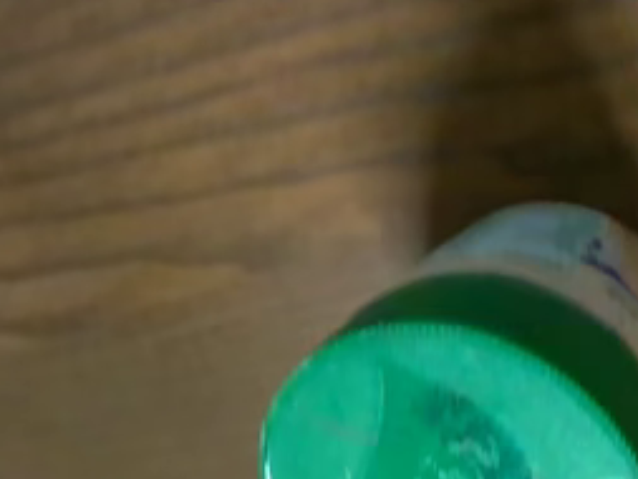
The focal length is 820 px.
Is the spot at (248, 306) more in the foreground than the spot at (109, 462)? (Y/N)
Y
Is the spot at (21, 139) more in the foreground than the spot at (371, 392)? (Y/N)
N
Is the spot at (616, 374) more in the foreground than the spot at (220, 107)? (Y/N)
Y
